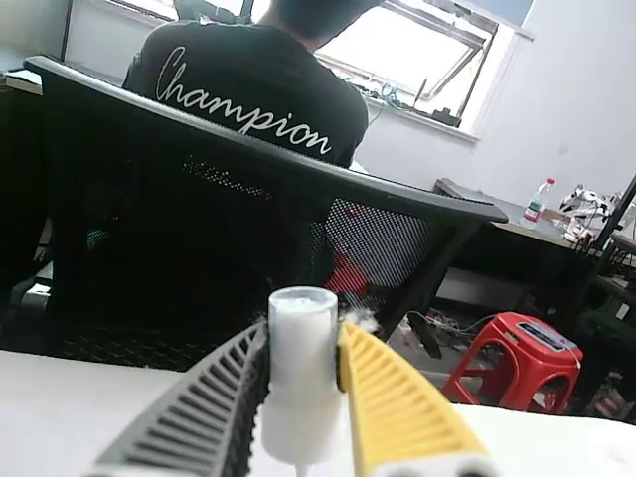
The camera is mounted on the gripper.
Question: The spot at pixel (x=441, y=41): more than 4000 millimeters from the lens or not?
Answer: Nope

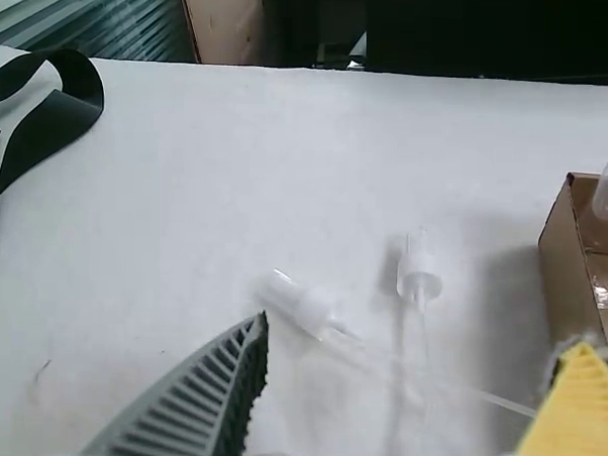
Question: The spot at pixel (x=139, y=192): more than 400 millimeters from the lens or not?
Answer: Nope

